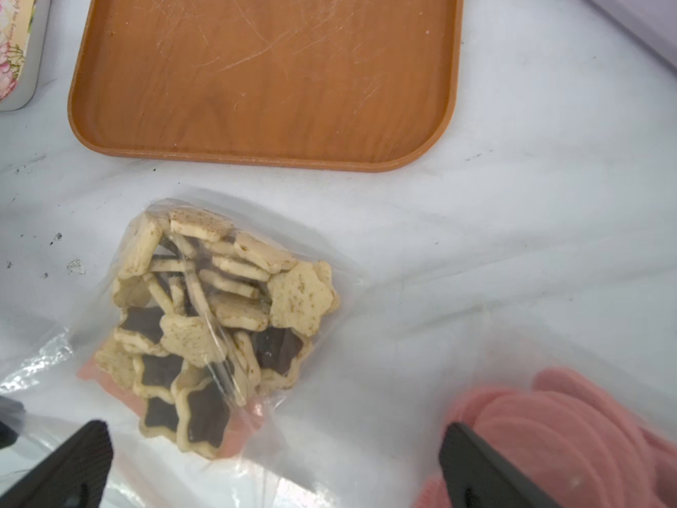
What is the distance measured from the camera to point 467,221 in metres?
0.178

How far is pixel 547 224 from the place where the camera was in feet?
0.580

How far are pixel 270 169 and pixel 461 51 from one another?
113 millimetres

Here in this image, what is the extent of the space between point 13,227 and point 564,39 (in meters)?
0.327

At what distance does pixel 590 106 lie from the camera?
0.185 meters

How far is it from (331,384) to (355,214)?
8.0cm

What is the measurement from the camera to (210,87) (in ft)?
0.635

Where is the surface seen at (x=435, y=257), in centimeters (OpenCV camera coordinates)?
(4.4, 0.1, 17.6)

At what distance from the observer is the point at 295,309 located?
14.3cm

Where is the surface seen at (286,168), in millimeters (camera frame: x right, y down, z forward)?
(-28, -42, 178)

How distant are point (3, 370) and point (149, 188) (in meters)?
0.136

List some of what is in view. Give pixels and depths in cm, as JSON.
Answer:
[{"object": "worktop", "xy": [567, 212], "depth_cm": 17.7}, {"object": "brown tray", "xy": [270, 63], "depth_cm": 19.4}]

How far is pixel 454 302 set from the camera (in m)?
0.172

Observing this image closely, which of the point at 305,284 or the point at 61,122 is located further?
the point at 61,122

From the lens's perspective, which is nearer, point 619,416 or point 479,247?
point 619,416

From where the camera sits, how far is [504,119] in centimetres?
18.5

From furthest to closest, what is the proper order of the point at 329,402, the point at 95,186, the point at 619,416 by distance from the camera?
1. the point at 95,186
2. the point at 329,402
3. the point at 619,416

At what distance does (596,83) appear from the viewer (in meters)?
0.186
